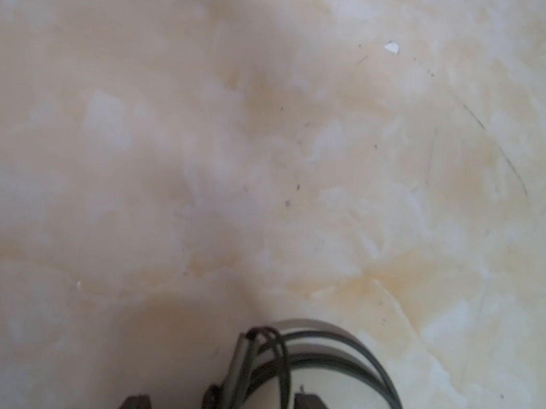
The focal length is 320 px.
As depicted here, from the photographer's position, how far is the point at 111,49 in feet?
0.357

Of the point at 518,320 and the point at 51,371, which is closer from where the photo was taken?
the point at 51,371

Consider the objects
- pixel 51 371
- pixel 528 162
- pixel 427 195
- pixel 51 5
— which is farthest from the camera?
pixel 528 162

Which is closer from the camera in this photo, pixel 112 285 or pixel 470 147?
pixel 112 285

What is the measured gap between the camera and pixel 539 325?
15.4 cm

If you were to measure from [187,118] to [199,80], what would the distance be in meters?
0.015

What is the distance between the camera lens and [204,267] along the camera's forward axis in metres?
0.106

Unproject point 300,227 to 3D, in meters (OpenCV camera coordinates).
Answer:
(0.009, 0.008, 0.122)

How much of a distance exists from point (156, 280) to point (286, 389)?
0.054 m

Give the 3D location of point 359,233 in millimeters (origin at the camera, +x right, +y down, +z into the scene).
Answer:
(32, 11, 131)

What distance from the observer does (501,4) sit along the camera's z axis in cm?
18.7

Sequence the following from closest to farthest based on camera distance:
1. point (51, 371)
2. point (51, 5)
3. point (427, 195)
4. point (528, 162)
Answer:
point (51, 371) → point (51, 5) → point (427, 195) → point (528, 162)

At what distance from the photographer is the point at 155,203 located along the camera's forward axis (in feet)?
0.340

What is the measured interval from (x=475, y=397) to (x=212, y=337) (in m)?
0.107

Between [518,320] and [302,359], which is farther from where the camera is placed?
[518,320]

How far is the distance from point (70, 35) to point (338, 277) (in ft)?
0.406

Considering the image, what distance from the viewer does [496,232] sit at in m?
0.156

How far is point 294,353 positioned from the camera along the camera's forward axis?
0.359ft

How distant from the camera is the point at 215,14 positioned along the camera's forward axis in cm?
12.7

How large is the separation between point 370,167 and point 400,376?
75 mm

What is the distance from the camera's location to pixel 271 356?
0.106 meters

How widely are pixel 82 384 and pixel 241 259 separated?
0.061 m

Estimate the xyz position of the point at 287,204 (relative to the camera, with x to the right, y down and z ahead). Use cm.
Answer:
(0.4, 0.0, 12.2)
